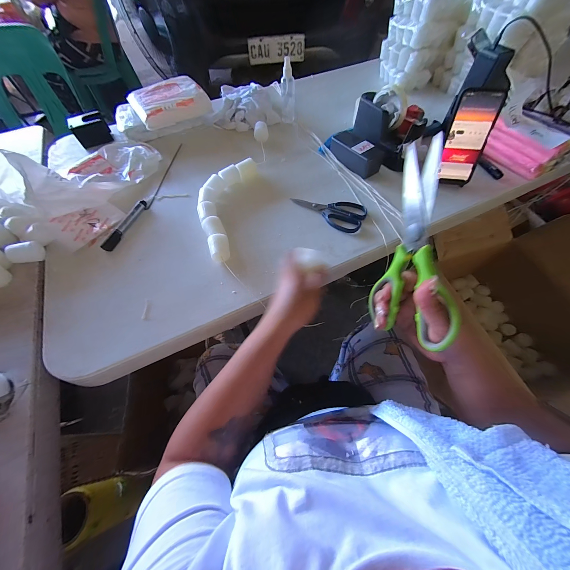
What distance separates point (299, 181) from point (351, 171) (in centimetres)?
12.9

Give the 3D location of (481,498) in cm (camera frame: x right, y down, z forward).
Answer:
(12.9, 14.0, 15.7)

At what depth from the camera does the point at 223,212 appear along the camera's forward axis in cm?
51.8

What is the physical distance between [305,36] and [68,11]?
5.436 ft

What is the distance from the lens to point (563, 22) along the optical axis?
640mm

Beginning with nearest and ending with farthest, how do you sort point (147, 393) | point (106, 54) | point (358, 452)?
1. point (358, 452)
2. point (147, 393)
3. point (106, 54)

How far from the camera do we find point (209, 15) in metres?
1.73

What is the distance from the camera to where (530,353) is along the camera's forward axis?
689 mm

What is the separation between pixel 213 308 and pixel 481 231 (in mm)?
726

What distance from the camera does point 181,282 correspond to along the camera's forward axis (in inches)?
17.35

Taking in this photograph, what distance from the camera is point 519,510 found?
14.5 centimetres

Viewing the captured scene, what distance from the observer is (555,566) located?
127 millimetres

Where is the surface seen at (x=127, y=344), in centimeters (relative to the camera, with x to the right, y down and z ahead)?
(-25.3, 9.5, 38.5)

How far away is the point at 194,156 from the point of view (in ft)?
2.12

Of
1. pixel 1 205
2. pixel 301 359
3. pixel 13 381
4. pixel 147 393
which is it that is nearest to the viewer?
pixel 13 381

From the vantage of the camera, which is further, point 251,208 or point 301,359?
point 301,359

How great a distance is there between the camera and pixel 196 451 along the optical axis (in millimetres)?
283

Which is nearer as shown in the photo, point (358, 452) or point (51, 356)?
point (358, 452)

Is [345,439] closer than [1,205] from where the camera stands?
Yes

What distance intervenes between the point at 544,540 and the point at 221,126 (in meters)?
0.92

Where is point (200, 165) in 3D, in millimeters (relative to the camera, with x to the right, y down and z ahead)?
(-221, -312, 625)

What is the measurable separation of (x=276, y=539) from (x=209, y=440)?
143 millimetres

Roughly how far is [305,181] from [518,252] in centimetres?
63.1
